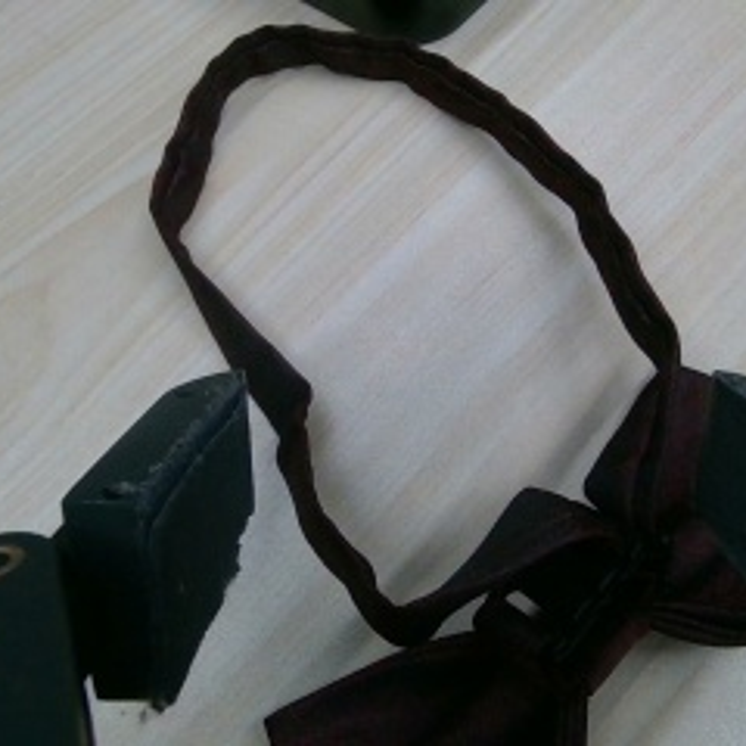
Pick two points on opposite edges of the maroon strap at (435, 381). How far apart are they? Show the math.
Actual size ≈ 9.2 cm
Opposite edges: (272, 419), (672, 327)
Size in pixels = √((672 - 272)² + (419 - 327)²) = 410 px
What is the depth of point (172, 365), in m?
0.162
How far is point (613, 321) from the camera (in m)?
0.156
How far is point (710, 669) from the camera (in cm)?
12.7
